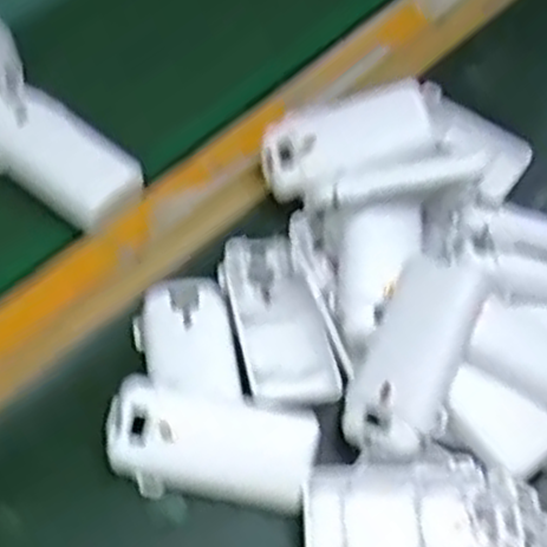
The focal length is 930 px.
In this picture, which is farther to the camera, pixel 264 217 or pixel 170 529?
pixel 264 217

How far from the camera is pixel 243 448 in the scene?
424 millimetres

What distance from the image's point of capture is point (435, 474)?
417 mm

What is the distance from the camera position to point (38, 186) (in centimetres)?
52.2

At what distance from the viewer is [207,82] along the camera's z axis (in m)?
0.627

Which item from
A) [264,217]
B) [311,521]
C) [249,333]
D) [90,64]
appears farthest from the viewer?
[90,64]

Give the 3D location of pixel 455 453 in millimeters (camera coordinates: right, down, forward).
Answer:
(85, 84, 428)

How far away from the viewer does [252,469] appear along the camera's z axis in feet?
1.373

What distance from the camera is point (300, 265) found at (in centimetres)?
48.8

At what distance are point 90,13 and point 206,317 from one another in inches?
10.93

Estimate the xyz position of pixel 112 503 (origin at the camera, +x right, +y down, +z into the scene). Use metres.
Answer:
(-0.073, 0.105, 0.418)

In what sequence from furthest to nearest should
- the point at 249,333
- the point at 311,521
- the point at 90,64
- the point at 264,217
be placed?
the point at 90,64, the point at 264,217, the point at 249,333, the point at 311,521

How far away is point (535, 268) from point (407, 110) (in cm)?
11.6

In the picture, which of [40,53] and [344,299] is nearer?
[344,299]

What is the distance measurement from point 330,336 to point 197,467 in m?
0.097

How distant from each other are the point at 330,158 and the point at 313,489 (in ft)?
0.637

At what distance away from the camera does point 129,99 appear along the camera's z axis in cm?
64.2

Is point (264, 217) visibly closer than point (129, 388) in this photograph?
No

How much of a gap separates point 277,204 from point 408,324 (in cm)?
12.3

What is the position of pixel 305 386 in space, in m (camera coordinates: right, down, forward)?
(0.016, 0.056, 0.451)

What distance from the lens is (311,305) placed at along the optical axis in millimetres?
477

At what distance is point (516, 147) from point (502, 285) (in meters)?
0.115

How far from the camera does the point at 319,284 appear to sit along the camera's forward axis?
474mm
